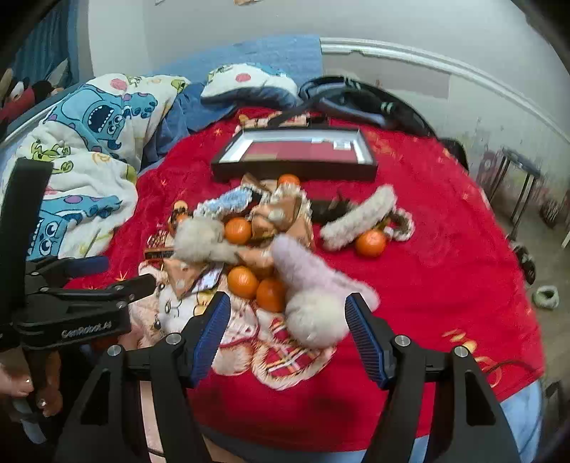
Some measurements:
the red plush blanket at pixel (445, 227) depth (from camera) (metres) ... 0.228
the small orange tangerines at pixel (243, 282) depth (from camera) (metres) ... 0.194
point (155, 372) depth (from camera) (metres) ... 0.052
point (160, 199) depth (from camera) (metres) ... 0.352
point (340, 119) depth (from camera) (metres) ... 0.584
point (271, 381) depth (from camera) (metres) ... 0.144
